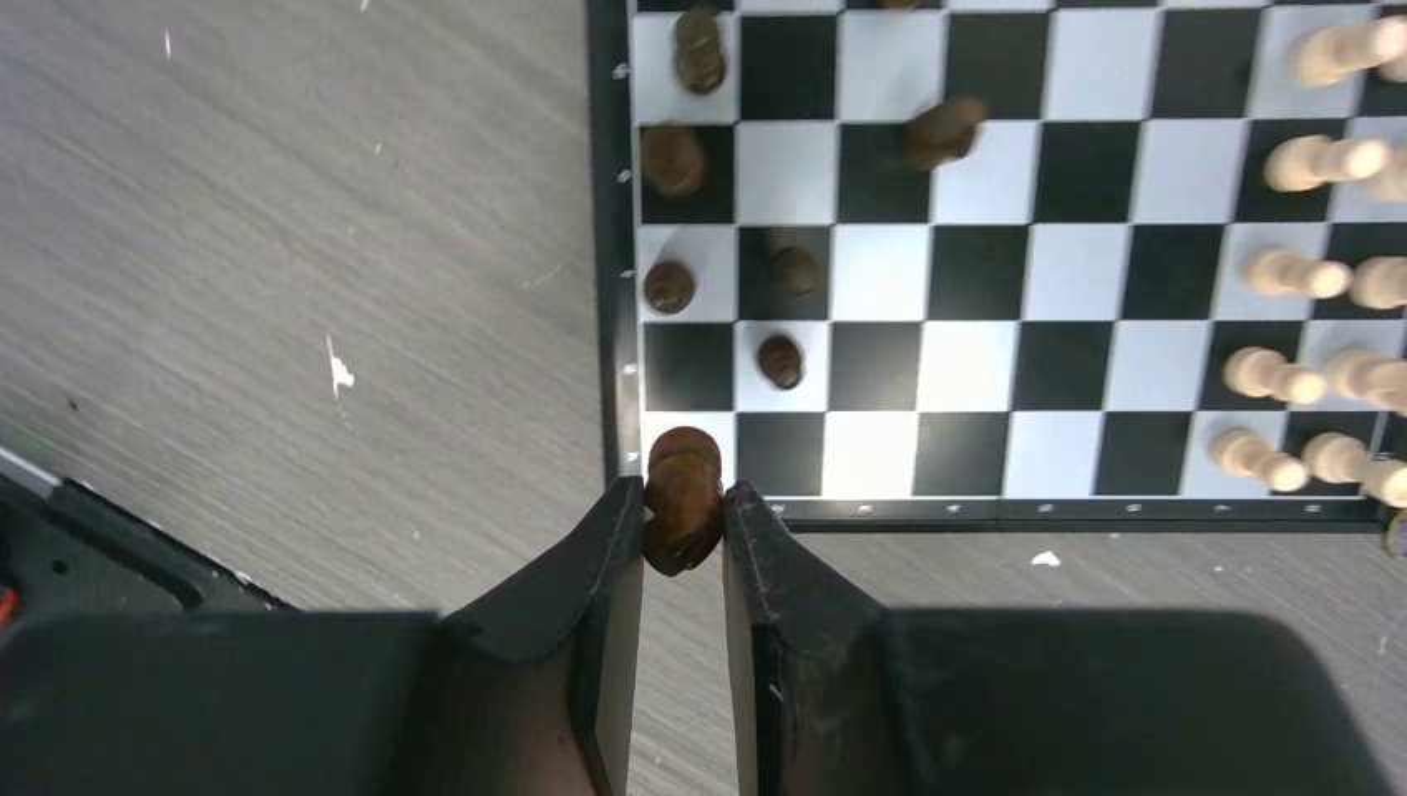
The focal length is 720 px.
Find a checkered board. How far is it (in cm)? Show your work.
Location: (1022, 322)
Edge pixels: (601, 262), (1359, 262)
Span in the image = 1359 - 601 = 758 px
Real span ≈ 24.7 cm
Depth = focal length × real span / span in the image = 720 × 24.7 / 758 = 23.5 cm
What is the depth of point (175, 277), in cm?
25.9
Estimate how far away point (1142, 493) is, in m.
0.25
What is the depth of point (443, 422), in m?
0.27
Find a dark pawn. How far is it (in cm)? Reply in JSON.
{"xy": [939, 133], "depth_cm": 19.5}
